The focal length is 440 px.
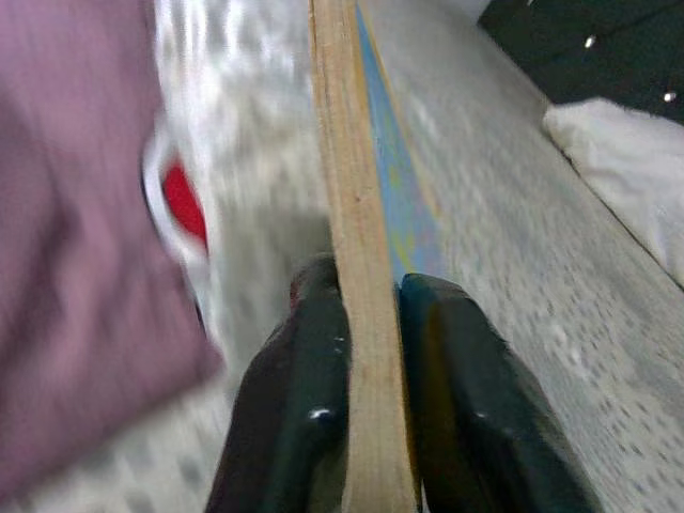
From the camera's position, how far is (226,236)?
0.18 m

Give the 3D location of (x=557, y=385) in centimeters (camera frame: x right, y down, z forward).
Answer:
(12.7, 7.7, 25.7)

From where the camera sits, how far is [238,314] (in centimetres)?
15.3

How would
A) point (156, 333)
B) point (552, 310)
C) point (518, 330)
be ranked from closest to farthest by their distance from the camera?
point (156, 333), point (518, 330), point (552, 310)

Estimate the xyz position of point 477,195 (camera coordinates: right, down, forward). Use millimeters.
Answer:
(118, -54, 383)

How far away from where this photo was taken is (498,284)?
0.30 m

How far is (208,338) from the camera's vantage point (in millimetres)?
132

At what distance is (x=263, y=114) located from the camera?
264 millimetres

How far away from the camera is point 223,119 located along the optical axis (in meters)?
0.24

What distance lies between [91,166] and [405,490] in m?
0.14

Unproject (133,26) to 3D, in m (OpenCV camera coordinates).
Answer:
(-0.096, -0.105, 0.198)

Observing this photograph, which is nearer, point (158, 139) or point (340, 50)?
point (340, 50)

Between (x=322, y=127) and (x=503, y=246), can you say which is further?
(x=503, y=246)

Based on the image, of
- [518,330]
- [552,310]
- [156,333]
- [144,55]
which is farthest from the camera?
[552,310]

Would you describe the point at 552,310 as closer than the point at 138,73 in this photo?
No

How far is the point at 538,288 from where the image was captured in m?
0.33

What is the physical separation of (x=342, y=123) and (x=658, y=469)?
0.29 m

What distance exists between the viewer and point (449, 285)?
0.271ft

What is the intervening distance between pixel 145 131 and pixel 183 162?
0.02 meters

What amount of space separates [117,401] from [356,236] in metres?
0.07

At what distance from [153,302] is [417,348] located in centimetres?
8.6

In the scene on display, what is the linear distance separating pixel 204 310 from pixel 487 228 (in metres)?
0.27

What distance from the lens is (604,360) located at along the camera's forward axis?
30.5 centimetres
